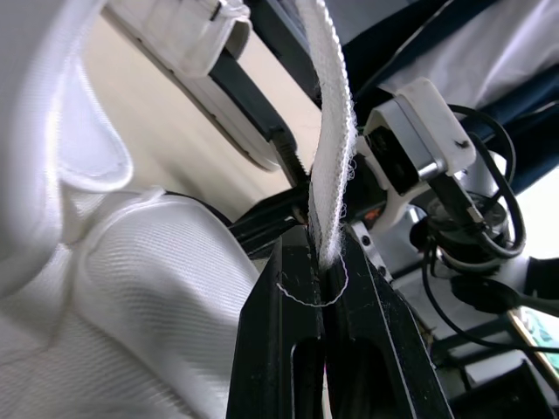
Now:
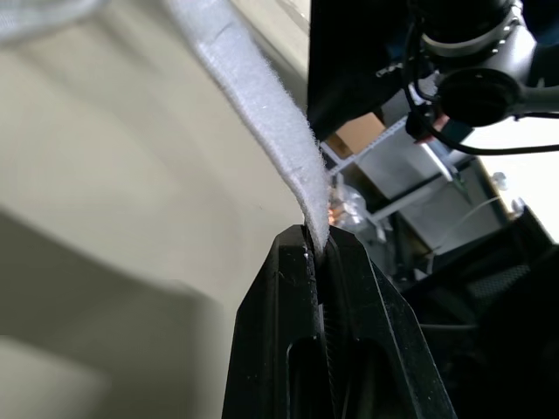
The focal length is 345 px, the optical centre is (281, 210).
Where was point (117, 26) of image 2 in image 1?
hidden
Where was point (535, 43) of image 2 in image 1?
[522, 261]
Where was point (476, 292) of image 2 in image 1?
out of view
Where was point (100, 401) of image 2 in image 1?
out of view
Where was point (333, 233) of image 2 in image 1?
on the gripper
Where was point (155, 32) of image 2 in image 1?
hidden
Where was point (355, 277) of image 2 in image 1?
on the gripper
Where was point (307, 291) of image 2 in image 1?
on the gripper
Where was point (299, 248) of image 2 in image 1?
on the gripper
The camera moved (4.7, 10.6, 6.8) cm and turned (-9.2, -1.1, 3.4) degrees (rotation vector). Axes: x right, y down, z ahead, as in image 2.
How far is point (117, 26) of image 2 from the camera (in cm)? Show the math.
Match in image 1: hidden, so can't triangulate
Depth ≈ 13.1 cm
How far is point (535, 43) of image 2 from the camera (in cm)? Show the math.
Match in image 1: (522, 261)
Lens distortion: small
Without the rotation = (522, 261) rotated by (9.2, 1.1, -3.4) degrees = (531, 191)
Parallax in y = 191 − 43 = 148 px
Pixels from centre = 191 − 210 = -19 px
Depth = (focal length × move down − pixels from centre × move ahead) ÷ parallax = (345 × 10.6 − (-19) × 6.8) ÷ 148 = (3657 − (-129.2)) ÷ 148 = 3786.2 ÷ 148 = 25.6 cm
